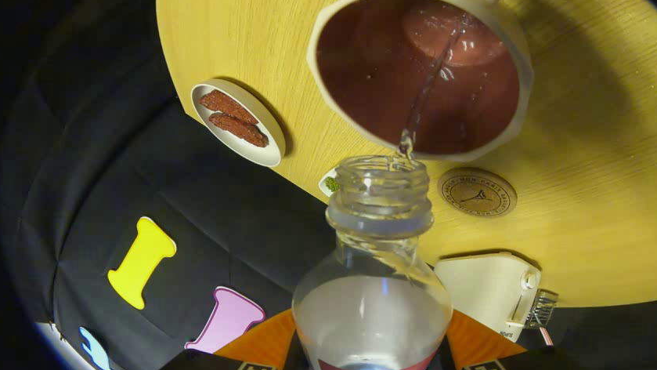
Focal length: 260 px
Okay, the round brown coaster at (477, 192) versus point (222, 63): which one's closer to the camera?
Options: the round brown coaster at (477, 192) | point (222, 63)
the round brown coaster at (477, 192)
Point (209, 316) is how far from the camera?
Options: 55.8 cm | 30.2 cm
55.8 cm
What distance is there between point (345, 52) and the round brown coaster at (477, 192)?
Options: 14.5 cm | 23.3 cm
23.3 cm
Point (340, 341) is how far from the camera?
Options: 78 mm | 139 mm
78 mm
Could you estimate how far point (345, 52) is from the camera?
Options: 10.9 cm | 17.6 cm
10.9 cm
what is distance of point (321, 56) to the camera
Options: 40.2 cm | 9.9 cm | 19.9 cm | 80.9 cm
9.9 cm
